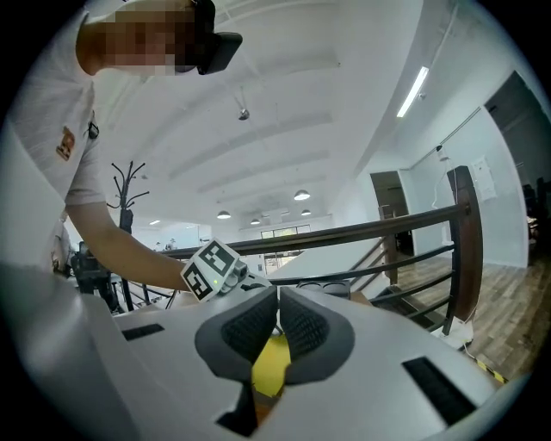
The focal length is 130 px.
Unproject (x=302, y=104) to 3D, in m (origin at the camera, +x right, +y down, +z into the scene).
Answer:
(0.619, -2.771, 2.457)

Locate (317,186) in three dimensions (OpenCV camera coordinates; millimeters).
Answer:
(2092, -1781, 6409)

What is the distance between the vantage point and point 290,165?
4906 millimetres

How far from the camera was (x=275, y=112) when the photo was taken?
2.651 meters

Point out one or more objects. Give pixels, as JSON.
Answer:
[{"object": "box", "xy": [271, 365]}]

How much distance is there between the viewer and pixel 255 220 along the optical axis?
8.115 metres

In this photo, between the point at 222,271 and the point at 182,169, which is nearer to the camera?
the point at 222,271

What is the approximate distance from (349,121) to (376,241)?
240.7 centimetres

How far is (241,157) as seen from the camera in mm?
4131

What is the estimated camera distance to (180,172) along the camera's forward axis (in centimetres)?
421.3

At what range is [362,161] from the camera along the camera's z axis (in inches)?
87.39

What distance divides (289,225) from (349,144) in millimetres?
6146

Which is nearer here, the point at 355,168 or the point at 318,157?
the point at 355,168

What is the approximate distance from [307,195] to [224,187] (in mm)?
3808

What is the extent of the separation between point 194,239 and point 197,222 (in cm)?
109.0

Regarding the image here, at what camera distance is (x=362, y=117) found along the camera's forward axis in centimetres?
157.4

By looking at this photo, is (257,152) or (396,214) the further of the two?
(396,214)

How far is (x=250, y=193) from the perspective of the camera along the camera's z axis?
6667mm
